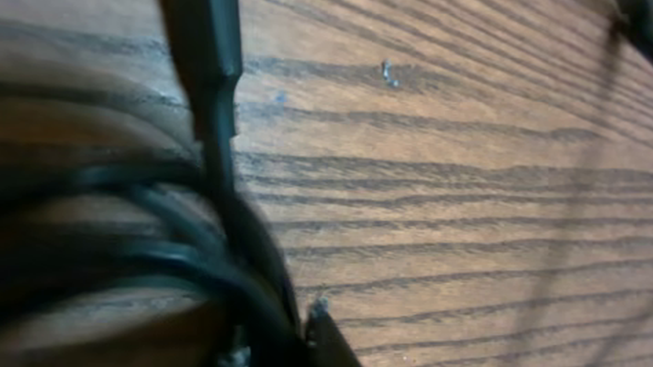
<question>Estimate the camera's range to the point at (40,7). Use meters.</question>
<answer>0.075</answer>
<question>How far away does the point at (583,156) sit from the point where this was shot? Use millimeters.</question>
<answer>163</answer>
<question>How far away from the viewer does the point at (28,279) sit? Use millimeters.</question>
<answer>76</answer>
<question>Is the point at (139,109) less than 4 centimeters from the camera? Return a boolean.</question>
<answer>False</answer>
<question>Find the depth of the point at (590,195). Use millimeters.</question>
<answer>166</answer>
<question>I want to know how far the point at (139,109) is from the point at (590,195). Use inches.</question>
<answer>6.0</answer>
